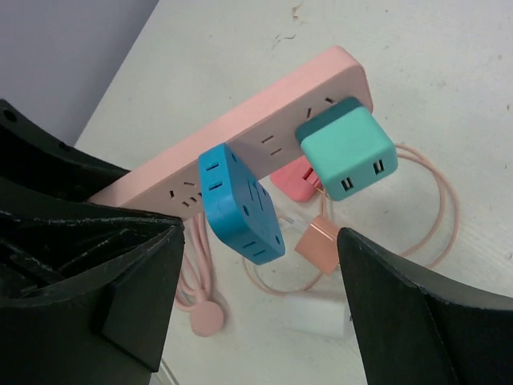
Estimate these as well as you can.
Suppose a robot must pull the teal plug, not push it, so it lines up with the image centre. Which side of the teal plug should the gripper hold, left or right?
left
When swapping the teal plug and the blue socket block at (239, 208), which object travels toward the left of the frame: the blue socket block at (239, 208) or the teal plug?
the teal plug
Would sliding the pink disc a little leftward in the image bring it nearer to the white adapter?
no
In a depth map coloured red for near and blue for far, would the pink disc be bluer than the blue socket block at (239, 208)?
yes
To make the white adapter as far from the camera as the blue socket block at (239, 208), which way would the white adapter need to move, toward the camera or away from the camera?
toward the camera
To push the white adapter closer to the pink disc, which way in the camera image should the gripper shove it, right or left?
left
